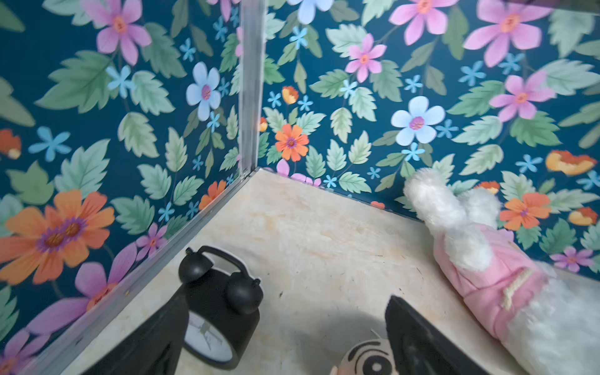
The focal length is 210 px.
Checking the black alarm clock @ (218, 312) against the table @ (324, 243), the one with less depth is the black alarm clock.
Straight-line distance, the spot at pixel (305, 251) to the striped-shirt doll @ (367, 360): 17.6 centimeters.
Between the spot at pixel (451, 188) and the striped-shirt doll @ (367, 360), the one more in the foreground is the striped-shirt doll @ (367, 360).
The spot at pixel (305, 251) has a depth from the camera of 34.9 centimeters.
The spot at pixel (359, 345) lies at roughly 20.4 centimeters from the camera.
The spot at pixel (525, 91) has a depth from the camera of 33.2 centimeters.
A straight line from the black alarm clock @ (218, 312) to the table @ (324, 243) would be 22.5 centimeters long.
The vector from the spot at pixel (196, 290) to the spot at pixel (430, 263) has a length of 38.4 centimeters.
